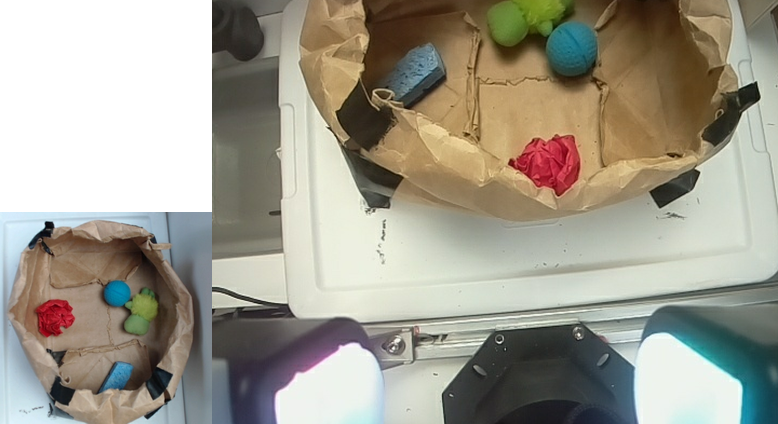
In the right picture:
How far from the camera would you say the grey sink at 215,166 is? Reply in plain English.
The distance between the lens and the grey sink at 215,166 is 33.6 cm.
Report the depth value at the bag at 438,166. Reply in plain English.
The range from the camera to the bag at 438,166 is 17.5 cm.
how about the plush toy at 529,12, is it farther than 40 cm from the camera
Nope.
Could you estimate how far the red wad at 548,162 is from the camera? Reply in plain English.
Along the camera's viewing axis, the red wad at 548,162 is 25.2 cm out.
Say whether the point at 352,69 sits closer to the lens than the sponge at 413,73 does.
Yep.
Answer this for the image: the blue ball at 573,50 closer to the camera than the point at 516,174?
Nope.
